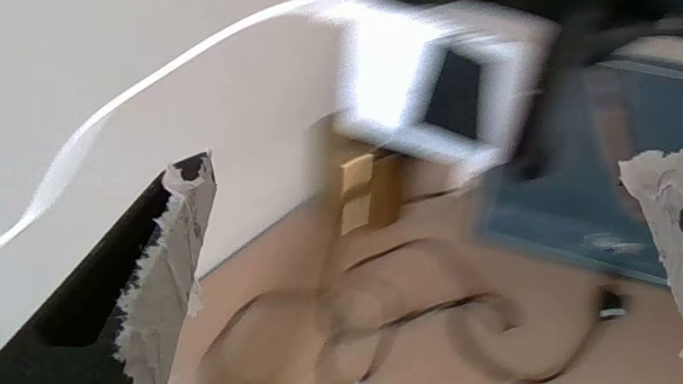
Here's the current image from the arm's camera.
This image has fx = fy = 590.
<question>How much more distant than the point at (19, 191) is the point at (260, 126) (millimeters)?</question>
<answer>183</answer>
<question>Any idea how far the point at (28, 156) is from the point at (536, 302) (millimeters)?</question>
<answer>530</answer>
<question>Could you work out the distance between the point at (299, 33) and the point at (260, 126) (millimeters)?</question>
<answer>109</answer>
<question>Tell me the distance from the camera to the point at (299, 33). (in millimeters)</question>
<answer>635</answer>
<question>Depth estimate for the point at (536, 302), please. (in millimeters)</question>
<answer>664</answer>
